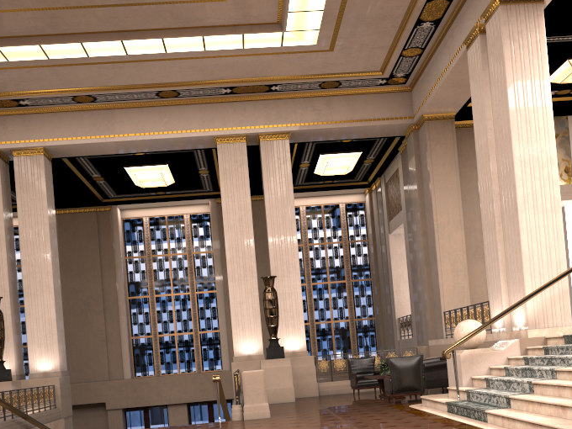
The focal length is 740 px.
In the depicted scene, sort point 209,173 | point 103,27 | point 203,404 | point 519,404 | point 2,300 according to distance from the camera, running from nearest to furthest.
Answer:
point 519,404
point 103,27
point 2,300
point 209,173
point 203,404

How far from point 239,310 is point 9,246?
18.5ft

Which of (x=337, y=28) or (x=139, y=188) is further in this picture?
(x=139, y=188)

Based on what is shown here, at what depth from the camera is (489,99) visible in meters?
13.1

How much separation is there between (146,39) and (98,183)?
318 inches

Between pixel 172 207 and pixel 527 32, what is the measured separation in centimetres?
1543

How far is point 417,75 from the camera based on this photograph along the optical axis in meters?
17.8

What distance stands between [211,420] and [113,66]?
12.2 m

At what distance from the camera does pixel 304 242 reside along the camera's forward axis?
25.3 m

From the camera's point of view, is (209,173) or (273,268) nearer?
(273,268)

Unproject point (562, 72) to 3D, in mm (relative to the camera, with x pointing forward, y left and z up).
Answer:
(16005, -5743, 2900)

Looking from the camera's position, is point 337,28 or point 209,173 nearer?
point 337,28

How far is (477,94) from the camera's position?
529 inches

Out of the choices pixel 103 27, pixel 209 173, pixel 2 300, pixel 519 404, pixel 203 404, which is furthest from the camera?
pixel 203 404

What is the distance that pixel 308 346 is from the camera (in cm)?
2469

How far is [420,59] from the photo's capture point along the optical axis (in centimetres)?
1696

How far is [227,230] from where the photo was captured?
1786cm

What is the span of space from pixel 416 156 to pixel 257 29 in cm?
538

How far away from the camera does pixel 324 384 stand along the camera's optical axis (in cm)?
1714

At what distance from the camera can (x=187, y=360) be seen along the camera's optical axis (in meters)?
24.4

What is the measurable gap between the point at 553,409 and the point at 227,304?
17.5m

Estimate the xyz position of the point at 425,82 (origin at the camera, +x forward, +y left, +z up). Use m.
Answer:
(17.23, -3.11, 2.89)

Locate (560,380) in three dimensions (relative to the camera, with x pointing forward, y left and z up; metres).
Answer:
(8.33, -3.18, -1.90)
